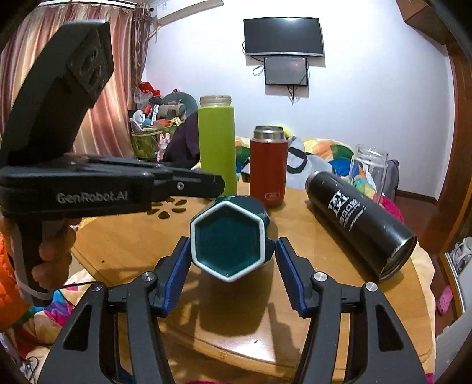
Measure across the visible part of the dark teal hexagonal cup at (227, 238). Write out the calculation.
Actual span ≈ 4.3 cm
Opposite edges: (191, 246), (267, 231)
Span in pixels = √((267 − 191)² + (246 − 231)²) = 77 px
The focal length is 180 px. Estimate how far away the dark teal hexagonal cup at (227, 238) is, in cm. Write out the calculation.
Distance from the camera = focal length × actual span / span in pixels = 180 × 4.3 / 77 = 10.1 cm
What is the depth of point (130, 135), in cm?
176.3
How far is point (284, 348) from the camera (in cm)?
9.6
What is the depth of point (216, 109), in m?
0.260
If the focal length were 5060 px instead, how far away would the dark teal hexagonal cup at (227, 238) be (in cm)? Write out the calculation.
Distance from the camera = focal length × actual span / span in pixels = 5060 × 4.3 / 77 = 282.6 cm
